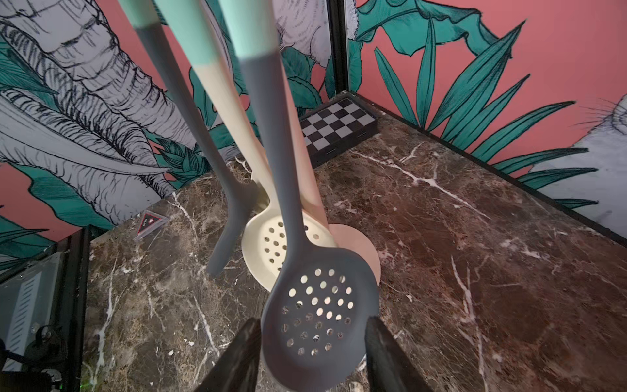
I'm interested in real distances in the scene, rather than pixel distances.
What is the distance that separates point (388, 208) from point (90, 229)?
651mm

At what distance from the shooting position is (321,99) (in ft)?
2.157

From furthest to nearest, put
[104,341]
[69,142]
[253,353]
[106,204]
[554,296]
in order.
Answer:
[106,204], [69,142], [104,341], [554,296], [253,353]

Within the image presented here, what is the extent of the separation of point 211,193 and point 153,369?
0.972 feet

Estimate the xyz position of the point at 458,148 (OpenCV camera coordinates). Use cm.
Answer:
(30.2, -10.2, 44.7)

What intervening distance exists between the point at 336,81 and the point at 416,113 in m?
0.260

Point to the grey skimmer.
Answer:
[318, 298]

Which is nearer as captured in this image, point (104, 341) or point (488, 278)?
point (488, 278)

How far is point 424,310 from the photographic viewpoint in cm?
28.5

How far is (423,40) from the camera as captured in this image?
40.3cm

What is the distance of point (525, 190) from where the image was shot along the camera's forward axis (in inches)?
13.82

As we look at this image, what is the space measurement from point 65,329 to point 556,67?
0.814 m

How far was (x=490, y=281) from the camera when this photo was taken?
28.9 centimetres

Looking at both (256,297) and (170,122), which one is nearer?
(256,297)

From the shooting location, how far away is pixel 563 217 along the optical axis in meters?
0.317

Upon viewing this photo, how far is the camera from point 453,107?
420mm

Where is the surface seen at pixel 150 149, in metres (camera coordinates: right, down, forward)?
(-0.353, -0.108, 0.483)

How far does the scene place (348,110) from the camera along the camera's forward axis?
49.5 cm
